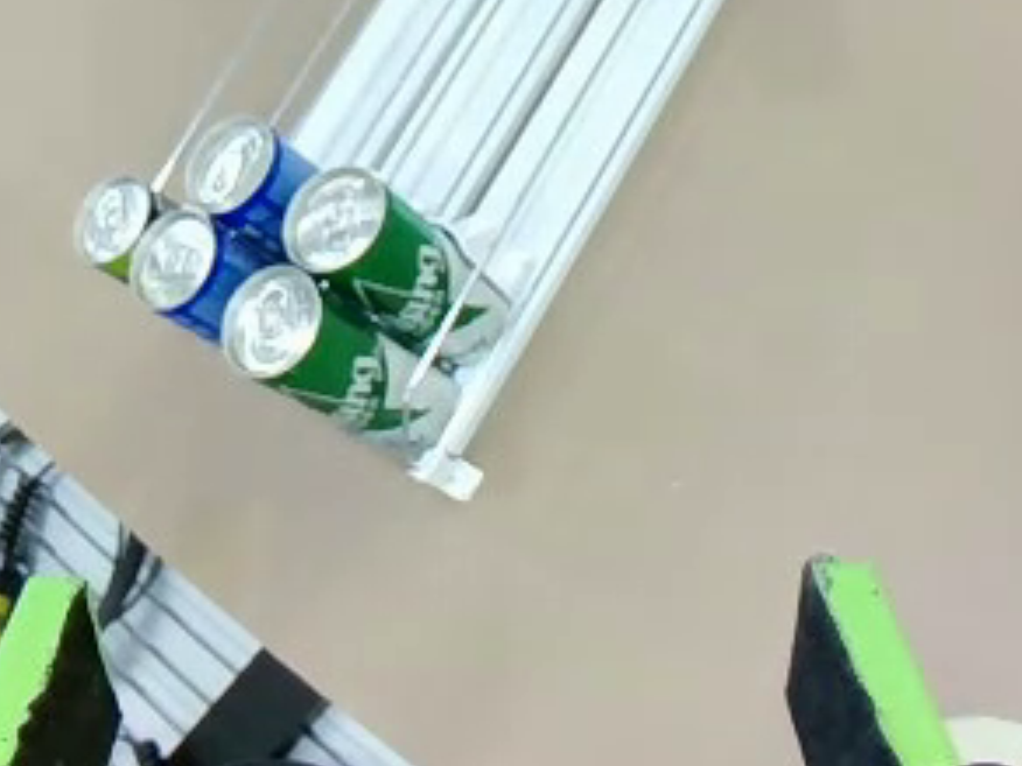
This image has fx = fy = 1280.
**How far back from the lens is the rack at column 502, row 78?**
0.725 m

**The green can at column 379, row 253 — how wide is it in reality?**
0.049 m

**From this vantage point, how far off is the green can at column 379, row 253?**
0.550 m

